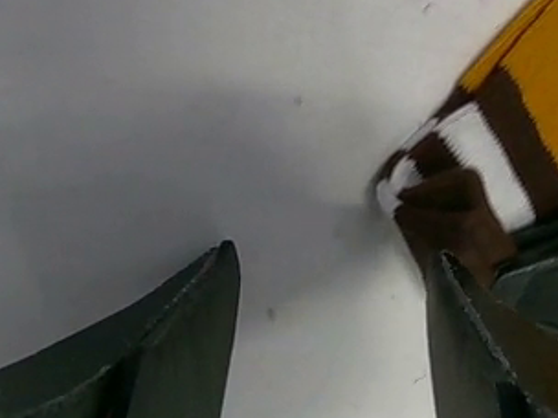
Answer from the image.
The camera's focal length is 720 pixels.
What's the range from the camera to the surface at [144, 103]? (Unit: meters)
about 0.131 m
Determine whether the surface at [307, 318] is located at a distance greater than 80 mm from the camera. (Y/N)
Y
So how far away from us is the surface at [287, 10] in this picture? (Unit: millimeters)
about 136 mm
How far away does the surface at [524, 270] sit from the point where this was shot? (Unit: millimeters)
about 173 mm
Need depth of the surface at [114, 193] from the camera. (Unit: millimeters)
about 136 mm
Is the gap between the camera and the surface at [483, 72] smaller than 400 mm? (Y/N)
Y
